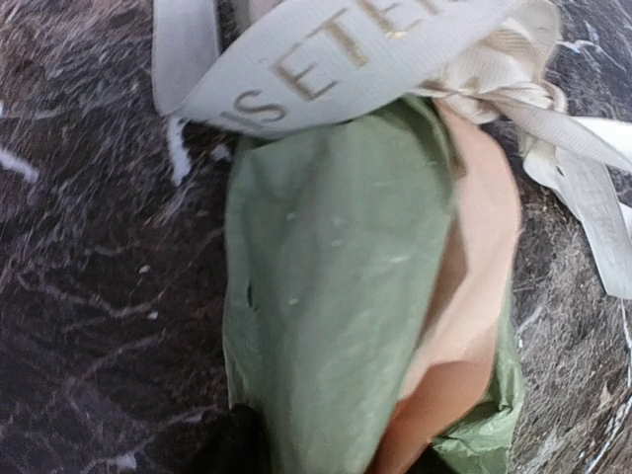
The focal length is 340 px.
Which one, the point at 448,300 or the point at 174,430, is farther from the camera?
the point at 174,430

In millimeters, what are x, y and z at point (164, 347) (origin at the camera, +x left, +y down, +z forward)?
(43, 33, 93)

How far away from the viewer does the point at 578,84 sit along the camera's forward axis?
143mm

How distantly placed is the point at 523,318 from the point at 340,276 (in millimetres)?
101

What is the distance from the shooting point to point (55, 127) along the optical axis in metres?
0.092

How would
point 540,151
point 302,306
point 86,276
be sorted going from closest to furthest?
point 302,306
point 86,276
point 540,151

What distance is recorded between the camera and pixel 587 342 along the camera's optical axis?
0.125 meters

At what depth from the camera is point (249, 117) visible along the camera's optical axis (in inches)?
3.08

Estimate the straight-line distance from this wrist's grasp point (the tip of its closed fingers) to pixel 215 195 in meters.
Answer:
0.074

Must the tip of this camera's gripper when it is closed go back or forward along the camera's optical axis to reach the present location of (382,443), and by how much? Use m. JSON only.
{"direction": "back", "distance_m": 0.032}

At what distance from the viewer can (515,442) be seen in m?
0.112

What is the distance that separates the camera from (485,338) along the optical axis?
7.0 cm

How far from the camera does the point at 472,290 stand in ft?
0.225

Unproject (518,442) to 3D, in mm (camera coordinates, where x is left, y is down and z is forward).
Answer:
(-95, 92, 113)

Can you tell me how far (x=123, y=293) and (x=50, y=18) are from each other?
0.402ft

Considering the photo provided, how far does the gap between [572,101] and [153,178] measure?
209 mm

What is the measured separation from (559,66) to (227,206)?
0.644 feet

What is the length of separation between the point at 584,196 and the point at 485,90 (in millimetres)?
89

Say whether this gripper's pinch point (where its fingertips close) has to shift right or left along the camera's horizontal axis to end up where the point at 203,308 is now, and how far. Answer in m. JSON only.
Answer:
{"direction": "left", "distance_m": 0.033}

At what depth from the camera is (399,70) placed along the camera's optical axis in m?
0.068

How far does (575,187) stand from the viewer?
0.124 meters

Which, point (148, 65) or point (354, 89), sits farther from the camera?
point (148, 65)

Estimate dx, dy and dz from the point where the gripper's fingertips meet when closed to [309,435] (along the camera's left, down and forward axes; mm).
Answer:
(2, -15, -33)

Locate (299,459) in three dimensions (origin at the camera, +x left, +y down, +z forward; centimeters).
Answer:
(0.2, 4.6, 6.0)

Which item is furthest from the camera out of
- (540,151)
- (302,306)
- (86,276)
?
(540,151)

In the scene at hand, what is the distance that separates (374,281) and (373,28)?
5.2 cm

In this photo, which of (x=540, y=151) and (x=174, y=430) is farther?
(x=540, y=151)
